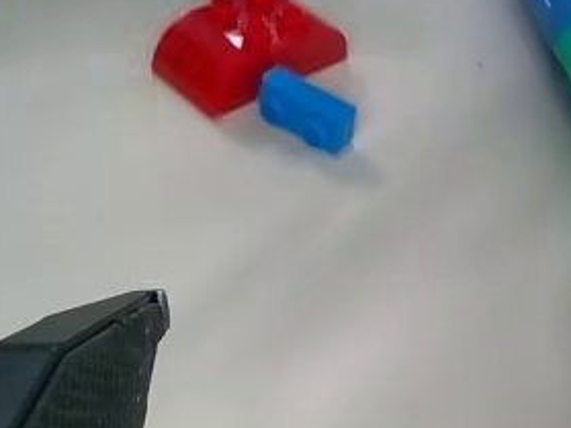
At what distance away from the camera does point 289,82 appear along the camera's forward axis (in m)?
0.263

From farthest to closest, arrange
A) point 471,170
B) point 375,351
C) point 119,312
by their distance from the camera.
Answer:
point 471,170 > point 375,351 > point 119,312

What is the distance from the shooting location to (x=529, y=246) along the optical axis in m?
0.239

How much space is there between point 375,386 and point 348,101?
11.8 centimetres

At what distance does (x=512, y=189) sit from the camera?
0.846 ft

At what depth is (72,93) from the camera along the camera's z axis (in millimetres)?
271

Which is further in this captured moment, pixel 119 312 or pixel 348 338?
pixel 348 338

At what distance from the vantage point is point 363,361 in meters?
0.205

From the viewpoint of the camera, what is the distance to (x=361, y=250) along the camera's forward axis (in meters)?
0.234

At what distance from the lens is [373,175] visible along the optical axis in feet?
0.849

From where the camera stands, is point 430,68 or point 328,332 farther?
point 430,68

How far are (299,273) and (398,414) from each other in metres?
0.051

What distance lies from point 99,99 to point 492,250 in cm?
13.3

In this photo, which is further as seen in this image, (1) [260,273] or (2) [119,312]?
(1) [260,273]

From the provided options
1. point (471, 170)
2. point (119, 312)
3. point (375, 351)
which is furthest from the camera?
point (471, 170)

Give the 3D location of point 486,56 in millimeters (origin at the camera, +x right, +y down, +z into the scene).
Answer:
(78, -62, 312)

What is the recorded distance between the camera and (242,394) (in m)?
0.196

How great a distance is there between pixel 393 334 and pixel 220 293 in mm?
47

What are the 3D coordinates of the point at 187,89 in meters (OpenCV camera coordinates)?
(-0.031, -0.040, 0.271)

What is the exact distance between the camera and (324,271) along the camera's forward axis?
0.227 metres

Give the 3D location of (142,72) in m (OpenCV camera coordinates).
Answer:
(-0.047, -0.047, 0.283)

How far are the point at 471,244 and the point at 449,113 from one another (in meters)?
0.064

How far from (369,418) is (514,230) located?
3.32 inches
